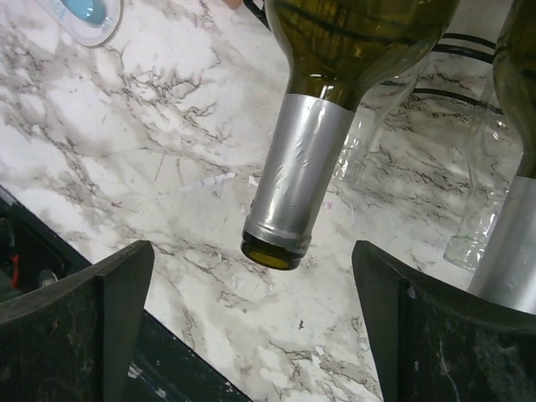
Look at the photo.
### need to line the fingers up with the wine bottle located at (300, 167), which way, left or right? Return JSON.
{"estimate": "right"}

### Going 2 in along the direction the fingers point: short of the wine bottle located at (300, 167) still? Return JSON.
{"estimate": false}

